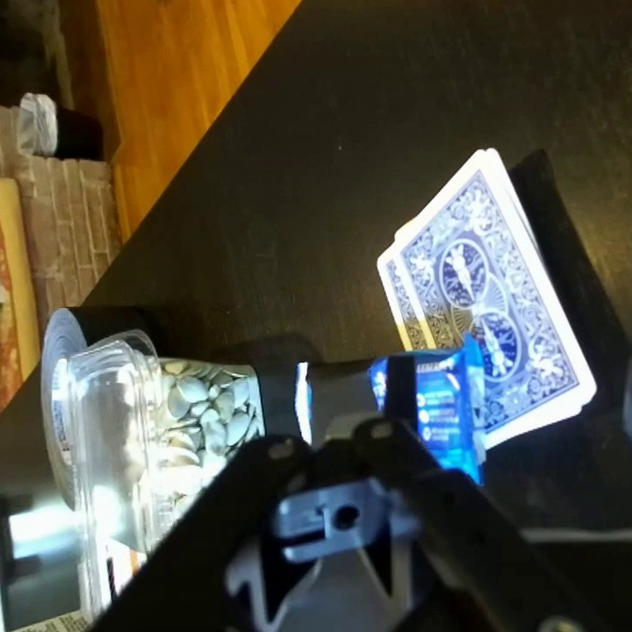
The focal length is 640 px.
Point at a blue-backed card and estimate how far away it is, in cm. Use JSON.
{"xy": [471, 266], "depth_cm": 23.6}
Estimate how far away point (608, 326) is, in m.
0.203
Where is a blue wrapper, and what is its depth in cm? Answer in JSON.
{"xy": [448, 367], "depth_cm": 22.6}
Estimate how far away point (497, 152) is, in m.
0.234
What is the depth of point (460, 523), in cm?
9.1
